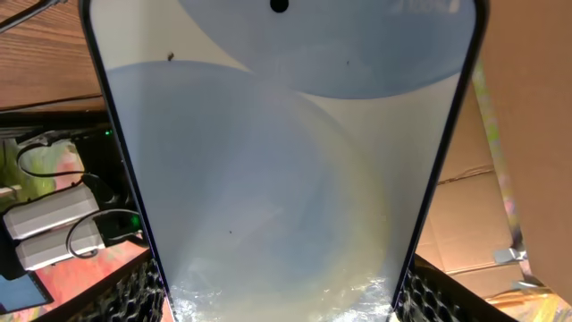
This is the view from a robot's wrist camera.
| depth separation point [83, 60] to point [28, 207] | 20.1 cm |
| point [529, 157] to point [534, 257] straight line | 32.8 cm |
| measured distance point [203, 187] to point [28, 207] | 59.7 cm |
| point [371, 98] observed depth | 6.2 cm |
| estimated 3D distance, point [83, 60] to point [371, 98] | 33.1 cm |
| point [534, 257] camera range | 80.8 cm |
